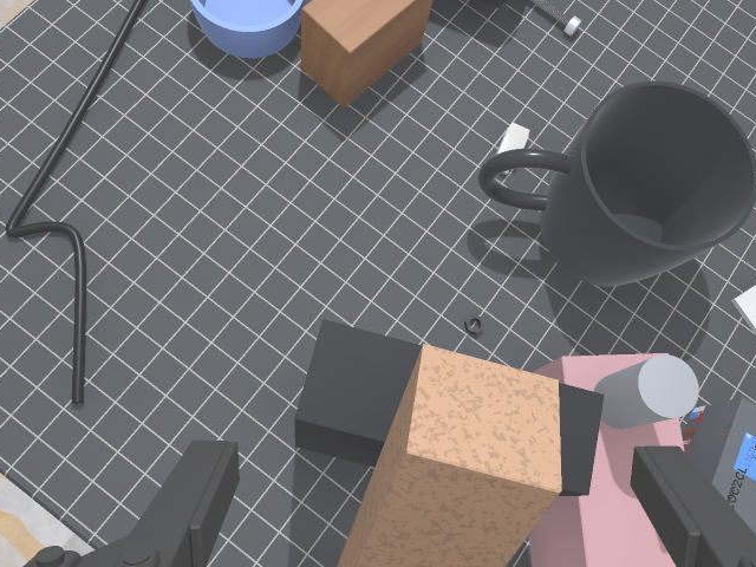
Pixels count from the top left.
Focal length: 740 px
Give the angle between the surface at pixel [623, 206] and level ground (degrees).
0
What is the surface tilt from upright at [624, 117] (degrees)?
3
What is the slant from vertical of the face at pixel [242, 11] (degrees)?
90
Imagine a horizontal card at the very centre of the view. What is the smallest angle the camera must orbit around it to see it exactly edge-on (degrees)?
72
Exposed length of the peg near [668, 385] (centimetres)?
5
